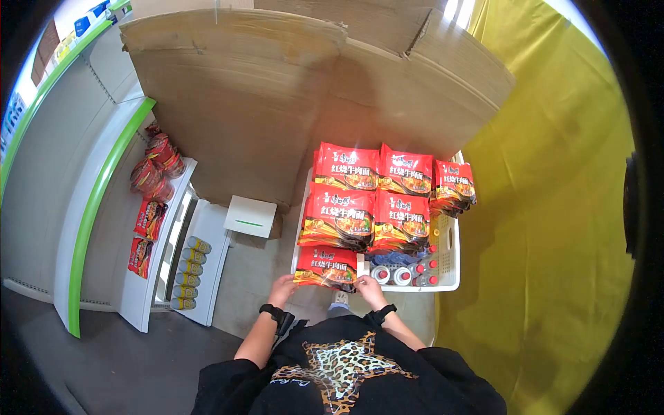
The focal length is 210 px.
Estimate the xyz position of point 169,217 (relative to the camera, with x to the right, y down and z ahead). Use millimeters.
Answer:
(-641, 56, 759)

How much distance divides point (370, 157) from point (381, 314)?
0.43 m

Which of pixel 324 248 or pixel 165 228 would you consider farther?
pixel 165 228

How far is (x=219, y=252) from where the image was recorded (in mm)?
1254

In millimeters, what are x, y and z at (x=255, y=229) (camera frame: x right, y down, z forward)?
(-345, 139, 1156)

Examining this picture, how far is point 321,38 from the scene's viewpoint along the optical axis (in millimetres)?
299

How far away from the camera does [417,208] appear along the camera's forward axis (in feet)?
1.73

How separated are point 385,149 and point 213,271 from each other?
1.22 metres

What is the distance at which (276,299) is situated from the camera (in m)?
0.48

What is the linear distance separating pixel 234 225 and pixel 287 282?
2.381ft

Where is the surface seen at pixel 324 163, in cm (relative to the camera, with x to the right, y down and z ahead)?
(2.0, -11.2, 57.3)

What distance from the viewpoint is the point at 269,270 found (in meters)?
1.34

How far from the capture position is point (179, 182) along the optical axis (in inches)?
31.57

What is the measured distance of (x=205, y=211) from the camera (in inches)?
53.47

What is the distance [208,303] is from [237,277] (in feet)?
0.88

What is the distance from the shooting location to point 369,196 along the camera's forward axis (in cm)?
53.8

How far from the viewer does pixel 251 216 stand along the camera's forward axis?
3.840 feet

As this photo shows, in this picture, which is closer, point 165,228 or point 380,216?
point 380,216

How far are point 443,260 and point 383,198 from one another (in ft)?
1.45

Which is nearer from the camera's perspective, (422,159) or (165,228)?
(422,159)

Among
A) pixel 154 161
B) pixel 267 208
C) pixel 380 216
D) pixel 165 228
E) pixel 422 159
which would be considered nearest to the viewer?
pixel 380 216

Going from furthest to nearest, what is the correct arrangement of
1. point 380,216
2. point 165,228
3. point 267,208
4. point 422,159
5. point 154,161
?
point 267,208 > point 165,228 > point 154,161 > point 422,159 > point 380,216

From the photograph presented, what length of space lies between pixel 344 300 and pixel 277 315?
890 mm
